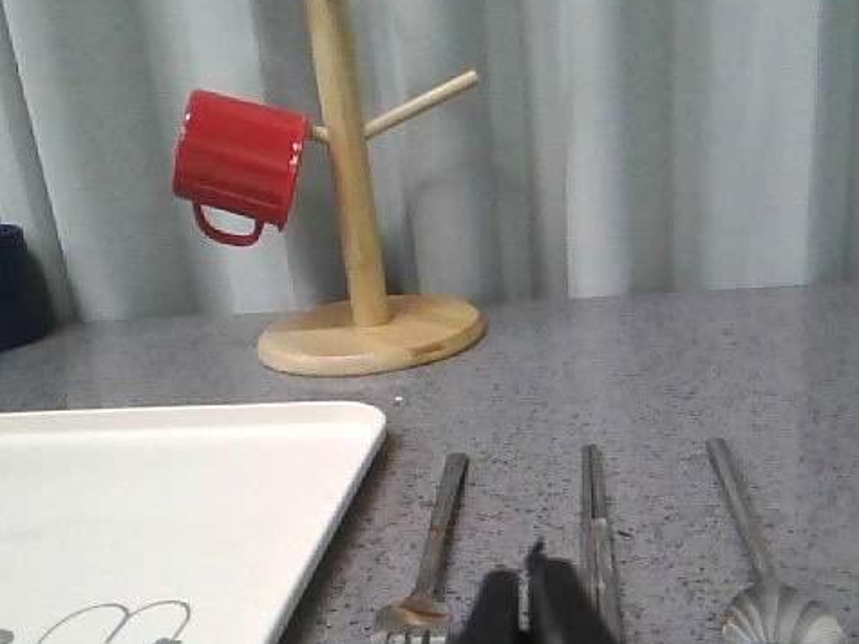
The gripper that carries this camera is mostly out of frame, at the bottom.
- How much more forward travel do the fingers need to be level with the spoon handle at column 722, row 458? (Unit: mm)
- 258 millimetres
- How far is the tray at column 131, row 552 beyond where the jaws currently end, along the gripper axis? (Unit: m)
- 0.207 metres
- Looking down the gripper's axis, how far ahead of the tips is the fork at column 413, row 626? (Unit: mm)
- 125 millimetres
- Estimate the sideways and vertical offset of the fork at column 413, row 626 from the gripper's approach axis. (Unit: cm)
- left by 3.4 centimetres / down by 8.8 centimetres
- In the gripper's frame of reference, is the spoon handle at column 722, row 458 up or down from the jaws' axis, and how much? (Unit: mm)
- down by 95 millimetres
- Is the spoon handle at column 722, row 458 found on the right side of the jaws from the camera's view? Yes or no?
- yes
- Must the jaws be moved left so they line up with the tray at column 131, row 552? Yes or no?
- yes
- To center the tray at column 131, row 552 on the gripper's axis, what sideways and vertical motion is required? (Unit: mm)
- left by 154 millimetres / down by 113 millimetres
